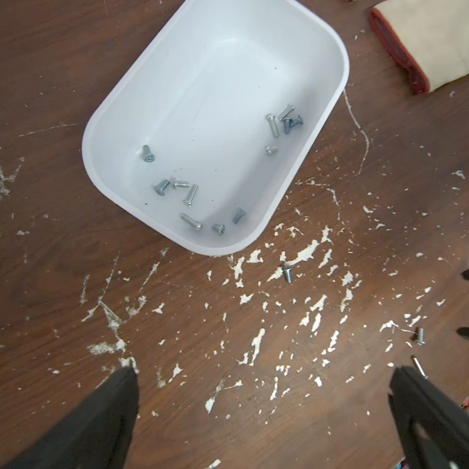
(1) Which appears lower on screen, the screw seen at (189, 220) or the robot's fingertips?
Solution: the robot's fingertips
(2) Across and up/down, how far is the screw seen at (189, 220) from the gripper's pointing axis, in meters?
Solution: 0.073 m to the left / 0.023 m down
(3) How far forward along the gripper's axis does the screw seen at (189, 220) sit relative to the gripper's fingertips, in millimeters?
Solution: 180 mm
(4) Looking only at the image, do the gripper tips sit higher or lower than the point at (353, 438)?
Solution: higher
